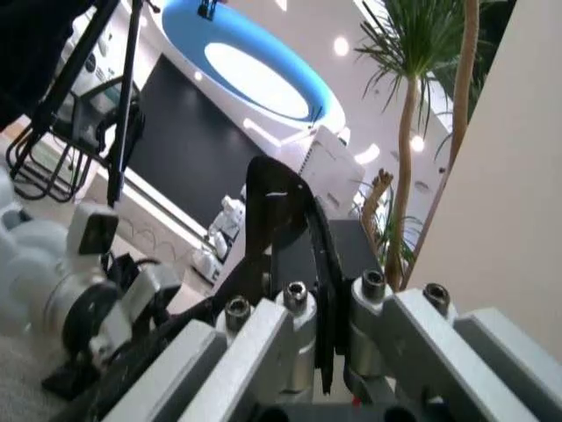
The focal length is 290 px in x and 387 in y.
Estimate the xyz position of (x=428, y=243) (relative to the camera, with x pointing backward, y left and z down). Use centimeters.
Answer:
(-70.6, -38.3, 5.7)

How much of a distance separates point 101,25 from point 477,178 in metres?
1.060

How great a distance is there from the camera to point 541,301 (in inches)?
18.66

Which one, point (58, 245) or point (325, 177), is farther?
point (325, 177)

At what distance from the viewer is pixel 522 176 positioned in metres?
0.587

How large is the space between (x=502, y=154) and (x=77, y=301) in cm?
82.2

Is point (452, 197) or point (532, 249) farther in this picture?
point (452, 197)

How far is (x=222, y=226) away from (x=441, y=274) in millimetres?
3243

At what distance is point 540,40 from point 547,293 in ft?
1.645

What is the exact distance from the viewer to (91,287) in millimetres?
302

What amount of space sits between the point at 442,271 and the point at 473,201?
0.468 feet

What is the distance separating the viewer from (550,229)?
0.508 meters

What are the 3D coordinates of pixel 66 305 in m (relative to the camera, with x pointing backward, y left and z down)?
(-0.297, 0.218, 0.073)

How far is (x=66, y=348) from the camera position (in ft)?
0.973

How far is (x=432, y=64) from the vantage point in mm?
1502

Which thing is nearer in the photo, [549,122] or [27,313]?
[27,313]

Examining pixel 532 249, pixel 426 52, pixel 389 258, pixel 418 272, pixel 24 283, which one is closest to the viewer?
pixel 24 283

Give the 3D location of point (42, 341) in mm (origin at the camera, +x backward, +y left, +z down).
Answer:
(-314, 256, 107)

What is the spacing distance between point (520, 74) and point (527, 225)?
0.333 meters

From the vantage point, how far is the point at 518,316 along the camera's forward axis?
0.491m

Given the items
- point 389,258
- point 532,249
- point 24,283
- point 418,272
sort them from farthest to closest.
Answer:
point 389,258 > point 418,272 > point 532,249 > point 24,283

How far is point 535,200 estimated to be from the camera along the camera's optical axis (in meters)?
0.548

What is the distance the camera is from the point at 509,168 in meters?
0.617
